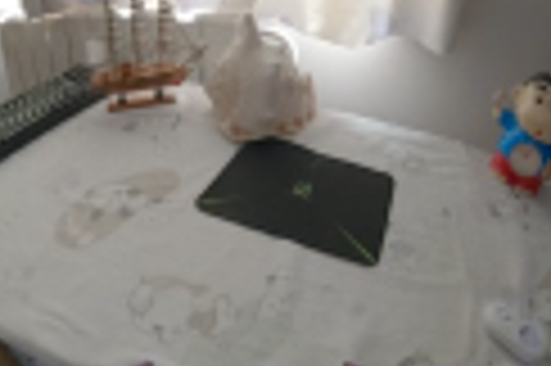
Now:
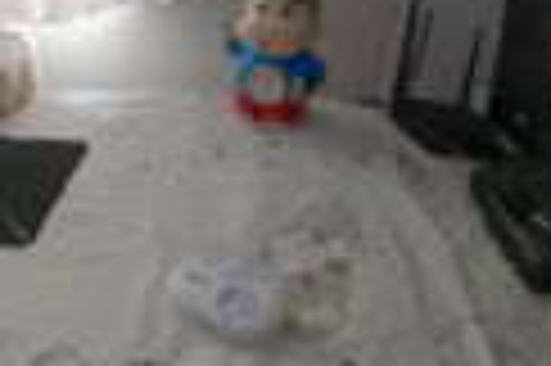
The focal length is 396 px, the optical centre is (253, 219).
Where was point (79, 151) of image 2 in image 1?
[388, 183]
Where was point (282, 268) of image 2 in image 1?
[540, 315]
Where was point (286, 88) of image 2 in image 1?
[541, 166]
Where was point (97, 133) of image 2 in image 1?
[396, 168]
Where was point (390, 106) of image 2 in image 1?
out of view
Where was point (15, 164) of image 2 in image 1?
[334, 183]
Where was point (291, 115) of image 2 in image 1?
[533, 185]
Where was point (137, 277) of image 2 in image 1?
[462, 307]
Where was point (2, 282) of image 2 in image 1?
[361, 295]
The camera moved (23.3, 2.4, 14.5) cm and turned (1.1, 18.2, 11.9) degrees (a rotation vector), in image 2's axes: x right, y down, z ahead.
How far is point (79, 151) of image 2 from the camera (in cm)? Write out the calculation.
Match in image 1: (388, 183)
Lens distortion: too large to triangulate
Depth: about 48.5 cm
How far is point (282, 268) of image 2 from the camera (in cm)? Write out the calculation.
Match in image 1: (540, 315)
Lens distortion: too large to triangulate
Depth: about 37.6 cm
